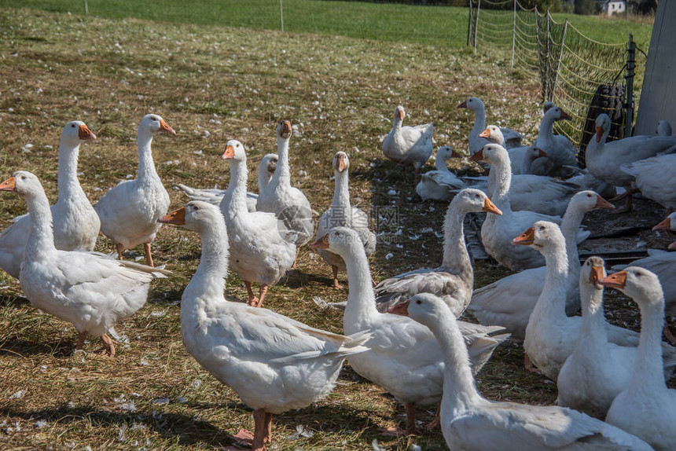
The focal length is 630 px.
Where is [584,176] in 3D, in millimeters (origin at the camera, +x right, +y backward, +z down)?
(3759, -9625, -749)

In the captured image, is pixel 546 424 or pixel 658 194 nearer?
pixel 546 424

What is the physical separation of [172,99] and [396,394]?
11418 millimetres

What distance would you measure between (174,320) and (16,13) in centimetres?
2186

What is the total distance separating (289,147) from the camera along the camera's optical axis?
38.6ft

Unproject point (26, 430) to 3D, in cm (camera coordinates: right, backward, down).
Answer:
(-213, -431, 140)

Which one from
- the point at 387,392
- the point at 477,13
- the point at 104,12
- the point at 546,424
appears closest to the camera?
the point at 546,424

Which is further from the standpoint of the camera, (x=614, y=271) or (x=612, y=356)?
(x=614, y=271)

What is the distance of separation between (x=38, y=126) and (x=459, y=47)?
1693cm

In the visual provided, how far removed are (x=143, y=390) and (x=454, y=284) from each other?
8.91 ft

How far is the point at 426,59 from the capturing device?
70.6 ft

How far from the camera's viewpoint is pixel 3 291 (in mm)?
6312

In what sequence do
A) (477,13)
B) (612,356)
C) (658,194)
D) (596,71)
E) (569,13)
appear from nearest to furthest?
(612,356) < (658,194) < (596,71) < (477,13) < (569,13)

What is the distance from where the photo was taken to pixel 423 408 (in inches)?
204

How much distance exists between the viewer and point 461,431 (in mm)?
3814

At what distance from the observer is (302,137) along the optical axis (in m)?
12.4

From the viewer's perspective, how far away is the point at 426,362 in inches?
180

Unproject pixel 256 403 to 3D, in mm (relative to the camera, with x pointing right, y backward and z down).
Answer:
(-547, -4246, 1198)

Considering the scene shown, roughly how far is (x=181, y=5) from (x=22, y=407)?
33.4 metres

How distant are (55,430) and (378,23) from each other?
31.0 m

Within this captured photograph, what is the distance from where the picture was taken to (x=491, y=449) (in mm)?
3719

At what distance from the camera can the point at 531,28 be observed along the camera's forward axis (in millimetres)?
22219

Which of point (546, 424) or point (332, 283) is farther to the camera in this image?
point (332, 283)
